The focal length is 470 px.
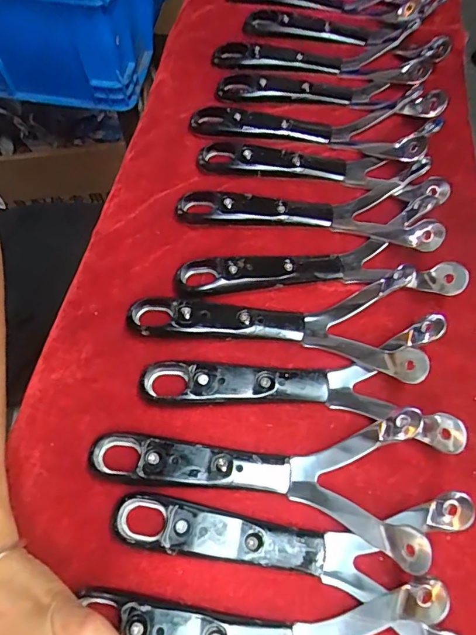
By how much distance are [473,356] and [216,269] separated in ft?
0.623

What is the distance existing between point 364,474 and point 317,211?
0.204 metres

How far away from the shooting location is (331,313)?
13.27 inches

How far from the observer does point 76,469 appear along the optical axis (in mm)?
295

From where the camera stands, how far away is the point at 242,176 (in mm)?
392

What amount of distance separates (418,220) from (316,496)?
0.214 m

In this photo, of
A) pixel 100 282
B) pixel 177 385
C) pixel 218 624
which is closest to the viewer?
pixel 218 624

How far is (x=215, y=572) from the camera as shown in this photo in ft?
0.888

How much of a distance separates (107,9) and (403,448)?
0.509 metres

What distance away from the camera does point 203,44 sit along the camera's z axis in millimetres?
468

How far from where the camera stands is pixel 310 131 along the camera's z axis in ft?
1.379

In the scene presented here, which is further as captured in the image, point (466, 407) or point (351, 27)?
point (351, 27)

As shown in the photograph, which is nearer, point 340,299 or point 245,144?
point 340,299

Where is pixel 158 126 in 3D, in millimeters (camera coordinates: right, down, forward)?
(-73, -176, 428)

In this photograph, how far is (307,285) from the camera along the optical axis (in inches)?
13.75

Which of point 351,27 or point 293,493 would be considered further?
point 351,27

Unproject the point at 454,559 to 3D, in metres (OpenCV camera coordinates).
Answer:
(0.126, 0.140, 0.270)

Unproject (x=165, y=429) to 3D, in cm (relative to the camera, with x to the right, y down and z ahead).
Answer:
(-4.7, 7.4, 30.6)

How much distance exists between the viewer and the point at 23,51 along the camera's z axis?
1.779 ft

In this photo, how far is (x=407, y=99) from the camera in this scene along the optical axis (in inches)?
16.46

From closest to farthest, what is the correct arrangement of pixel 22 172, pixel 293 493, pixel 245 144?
pixel 293 493, pixel 245 144, pixel 22 172

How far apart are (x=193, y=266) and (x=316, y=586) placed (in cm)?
22.5

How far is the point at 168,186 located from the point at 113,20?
0.813 ft
